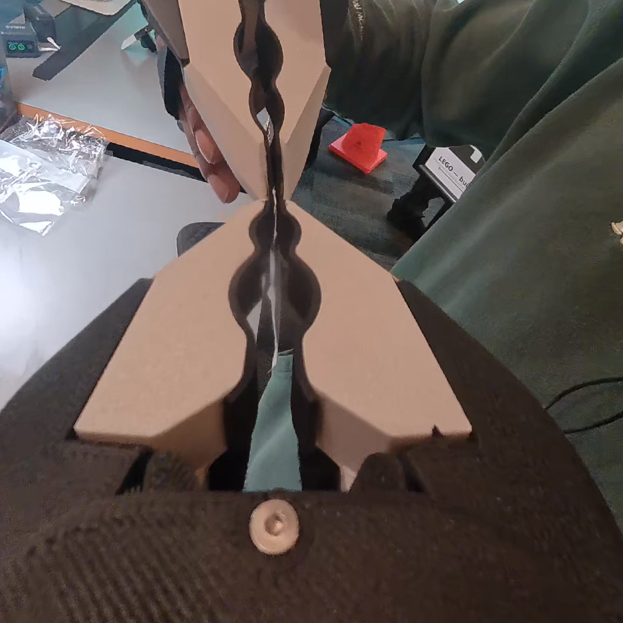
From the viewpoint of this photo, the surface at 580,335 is 8.0 inches away.
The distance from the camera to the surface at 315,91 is 6.1 inches.
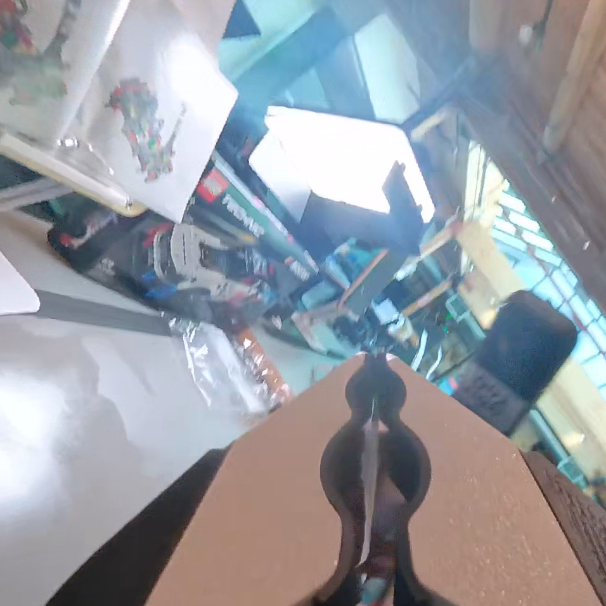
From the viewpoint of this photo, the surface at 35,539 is 16.9 inches away.
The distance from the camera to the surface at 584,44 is 148.9 inches.
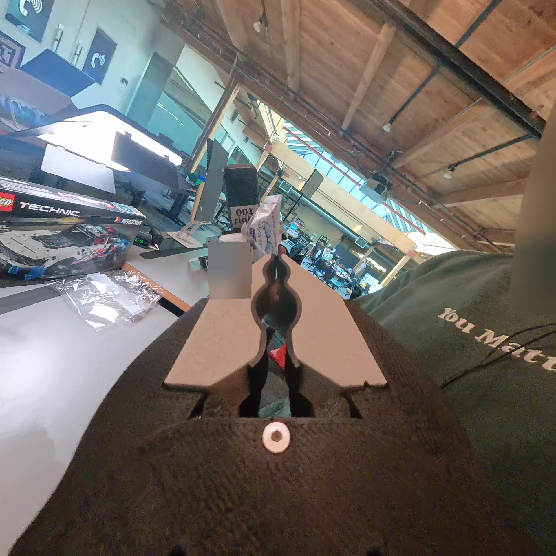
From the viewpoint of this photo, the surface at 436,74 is 102.5 inches away.
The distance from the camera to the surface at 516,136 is 103.6 inches.
